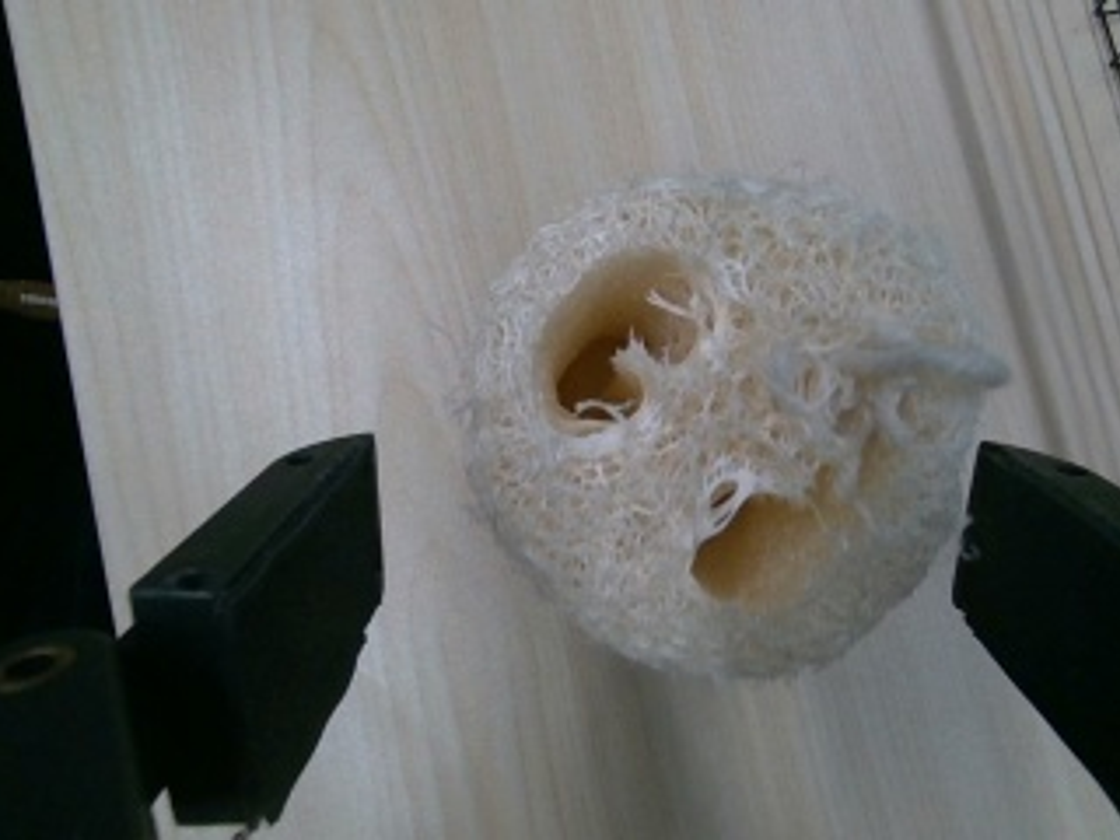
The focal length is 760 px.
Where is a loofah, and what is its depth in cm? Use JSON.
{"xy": [736, 372], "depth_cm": 9.2}
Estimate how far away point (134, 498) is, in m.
0.165
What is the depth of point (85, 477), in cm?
26.5
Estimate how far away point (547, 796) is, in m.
0.160
